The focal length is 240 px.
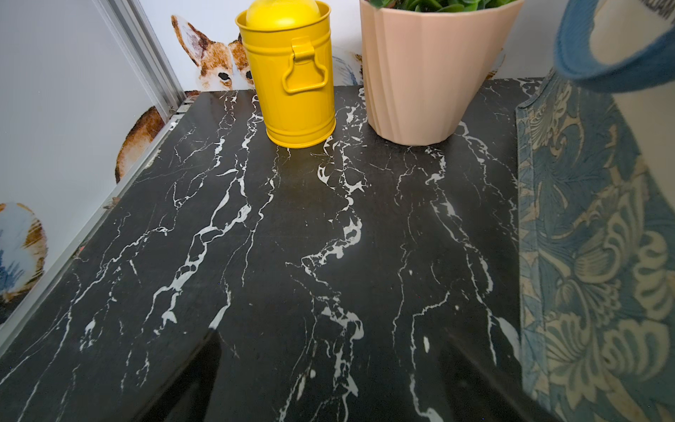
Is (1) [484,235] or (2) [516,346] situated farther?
(1) [484,235]

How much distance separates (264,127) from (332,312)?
239 millimetres

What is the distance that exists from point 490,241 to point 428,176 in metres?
0.079

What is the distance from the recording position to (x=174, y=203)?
23.5 cm

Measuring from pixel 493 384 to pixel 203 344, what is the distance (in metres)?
0.090

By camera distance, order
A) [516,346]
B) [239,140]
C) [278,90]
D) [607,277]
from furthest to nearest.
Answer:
[239,140] > [278,90] > [516,346] > [607,277]

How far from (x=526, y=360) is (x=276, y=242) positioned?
185mm

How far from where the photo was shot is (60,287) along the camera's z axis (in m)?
0.187

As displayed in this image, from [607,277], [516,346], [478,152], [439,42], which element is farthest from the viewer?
[478,152]

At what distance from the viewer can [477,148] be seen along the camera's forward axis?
26.4 centimetres

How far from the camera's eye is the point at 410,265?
0.186 meters

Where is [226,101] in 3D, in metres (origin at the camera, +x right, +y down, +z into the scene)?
(-0.169, -0.157, 0.355)

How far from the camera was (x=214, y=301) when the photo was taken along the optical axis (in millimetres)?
175

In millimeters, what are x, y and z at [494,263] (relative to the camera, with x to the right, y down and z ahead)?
(120, 37, 186)

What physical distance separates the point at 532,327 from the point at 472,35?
0.634 feet

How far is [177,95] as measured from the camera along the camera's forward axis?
385 millimetres

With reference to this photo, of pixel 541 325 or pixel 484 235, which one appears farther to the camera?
pixel 484 235

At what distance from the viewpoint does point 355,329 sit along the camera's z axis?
0.161 m

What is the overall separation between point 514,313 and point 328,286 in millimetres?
127

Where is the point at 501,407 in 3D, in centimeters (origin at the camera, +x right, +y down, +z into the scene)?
(4.4, 4.9, 6.6)

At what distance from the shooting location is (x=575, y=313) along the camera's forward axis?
0.459 feet

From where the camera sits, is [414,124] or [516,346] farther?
[414,124]

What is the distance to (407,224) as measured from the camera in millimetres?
210
